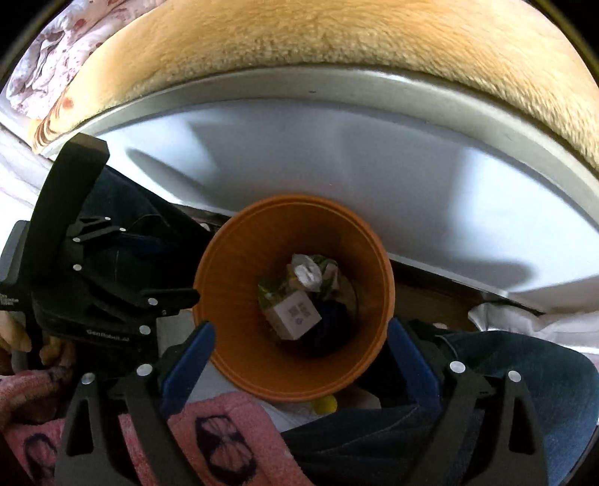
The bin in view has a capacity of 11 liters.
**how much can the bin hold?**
11 liters

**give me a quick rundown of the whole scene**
An orange-brown round bin with some trash in it sits beside a pale panel topped with fuzzy tan fabric. Black gripper jaws with blue pads are at the bottom, and another black gripper is held by a hand on the left. Someone's legs in dark pants and some pink printed fabric are also in view.

**how far away is the spot seen at column 293, row 316 from the camera in this shot
(in centimetres) Leave out the unit.**
35.7

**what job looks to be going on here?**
Probably putting trash in a bin

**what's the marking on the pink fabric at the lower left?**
It has dark, roughly rounded printed motifs on it.

**am i right that the spot at column 475, row 202 is further from camera than the spot at column 279, row 252
Return a boolean.**
False

